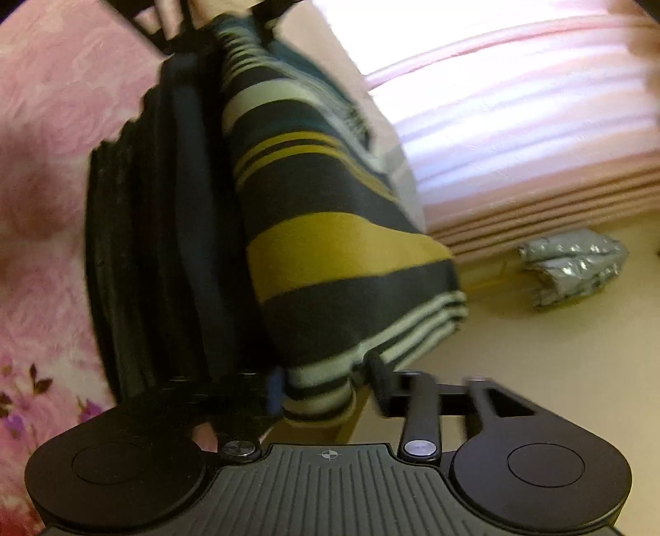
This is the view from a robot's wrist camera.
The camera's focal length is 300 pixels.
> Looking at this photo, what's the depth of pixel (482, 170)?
It's 149.2 centimeters away.
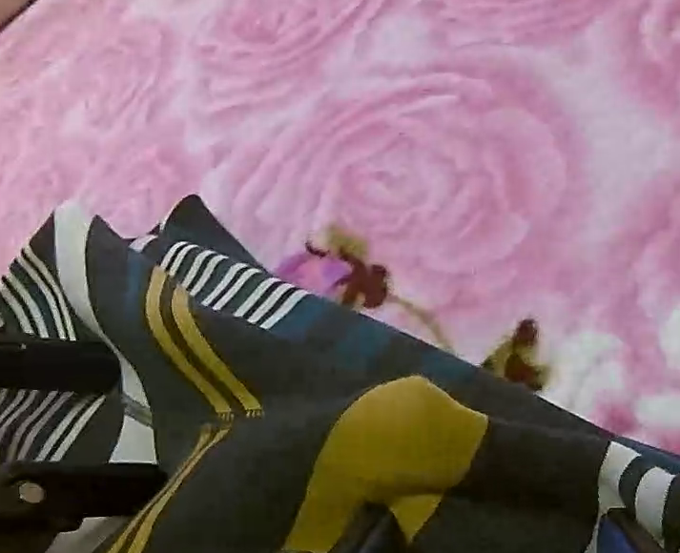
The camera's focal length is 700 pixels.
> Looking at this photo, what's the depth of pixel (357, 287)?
It's 25.1 centimeters away.
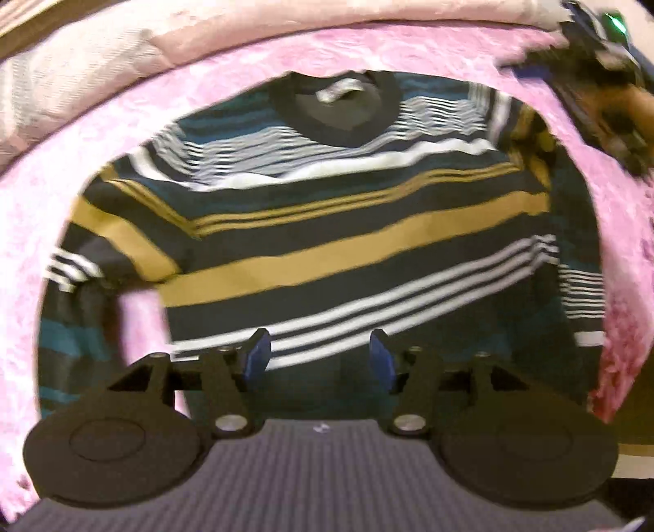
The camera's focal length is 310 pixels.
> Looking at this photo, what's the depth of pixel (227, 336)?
It's 22.7 centimeters away.
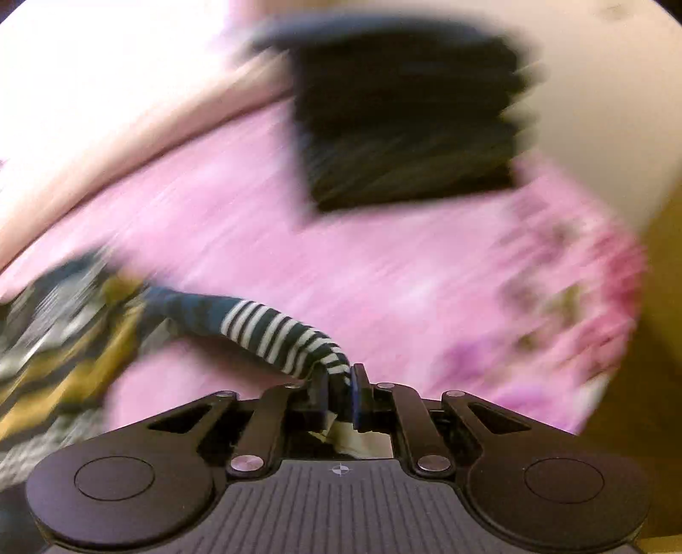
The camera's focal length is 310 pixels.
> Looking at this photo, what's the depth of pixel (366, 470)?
It's 5.5 centimeters away.
